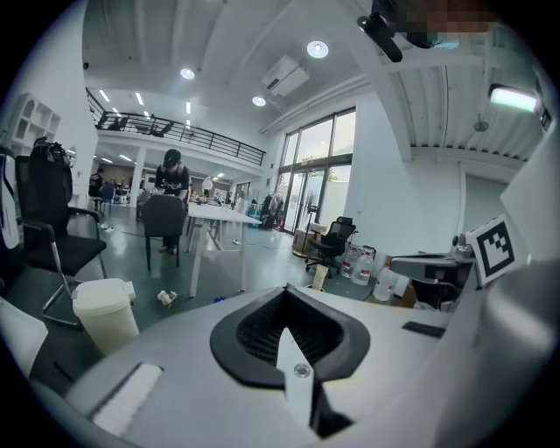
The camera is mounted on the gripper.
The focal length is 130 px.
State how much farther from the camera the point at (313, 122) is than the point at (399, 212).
Roughly 2.20 metres.
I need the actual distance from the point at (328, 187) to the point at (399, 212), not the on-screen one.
Roughly 2.02 metres.
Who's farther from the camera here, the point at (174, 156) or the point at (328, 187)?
The point at (328, 187).
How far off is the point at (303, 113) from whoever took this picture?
Roughly 4.04 metres.
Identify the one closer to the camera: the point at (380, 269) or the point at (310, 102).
The point at (380, 269).
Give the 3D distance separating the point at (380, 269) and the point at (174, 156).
Roughly 3.57 metres.
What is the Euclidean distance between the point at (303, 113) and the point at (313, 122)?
Roughly 0.51 metres.
